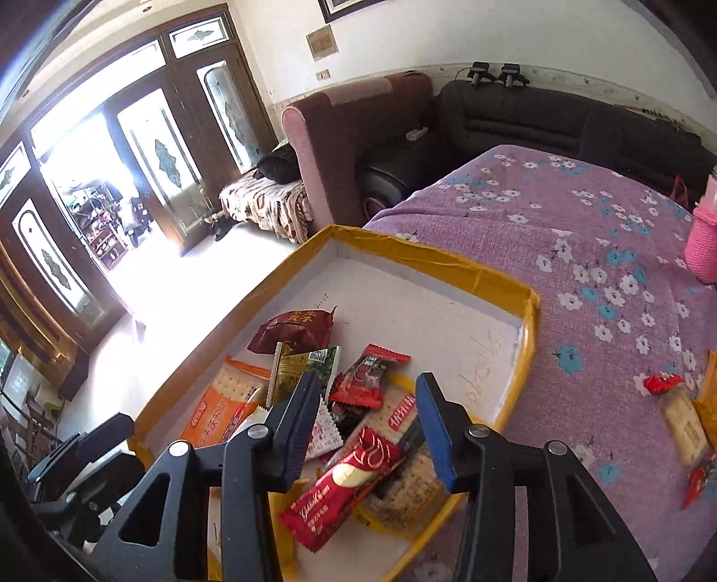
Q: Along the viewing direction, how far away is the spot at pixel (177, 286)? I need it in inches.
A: Approx. 80.3 in.
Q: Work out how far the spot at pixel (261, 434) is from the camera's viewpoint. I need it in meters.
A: Approx. 0.072 m.
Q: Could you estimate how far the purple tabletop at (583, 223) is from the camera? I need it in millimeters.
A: Approx. 283 mm.
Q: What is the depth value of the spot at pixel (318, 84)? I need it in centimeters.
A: Approx. 184.7 cm.
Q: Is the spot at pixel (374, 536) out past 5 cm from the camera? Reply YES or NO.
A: YES.
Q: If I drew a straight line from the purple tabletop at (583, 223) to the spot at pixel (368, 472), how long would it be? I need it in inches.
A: Approx. 15.6 in.
